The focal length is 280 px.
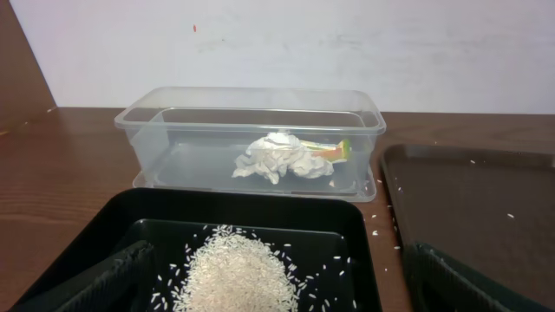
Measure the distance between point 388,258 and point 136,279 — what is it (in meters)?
0.263

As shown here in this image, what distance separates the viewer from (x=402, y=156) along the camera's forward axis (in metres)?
0.446

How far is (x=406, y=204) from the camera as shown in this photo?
354 millimetres

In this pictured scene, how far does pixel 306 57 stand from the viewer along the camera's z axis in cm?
55.5

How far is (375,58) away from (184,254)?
48.8 cm

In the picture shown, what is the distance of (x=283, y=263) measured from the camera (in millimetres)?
279

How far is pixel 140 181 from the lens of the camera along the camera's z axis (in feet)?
1.258

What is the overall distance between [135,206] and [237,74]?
0.349 m

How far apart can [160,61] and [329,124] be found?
1.231 ft

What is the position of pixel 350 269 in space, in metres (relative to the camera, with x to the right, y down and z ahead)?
(0.069, 0.110, 0.274)

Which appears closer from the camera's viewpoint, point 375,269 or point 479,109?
point 375,269

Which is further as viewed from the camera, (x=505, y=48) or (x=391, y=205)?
(x=505, y=48)

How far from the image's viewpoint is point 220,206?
0.318 metres

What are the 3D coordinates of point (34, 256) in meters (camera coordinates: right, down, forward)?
(-0.255, 0.105, 0.290)

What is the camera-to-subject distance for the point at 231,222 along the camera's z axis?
0.324 m

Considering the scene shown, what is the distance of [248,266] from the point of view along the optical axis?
0.904 ft

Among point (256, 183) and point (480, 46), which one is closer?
point (256, 183)

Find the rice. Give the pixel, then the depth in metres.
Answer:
(234,273), 0.269 metres
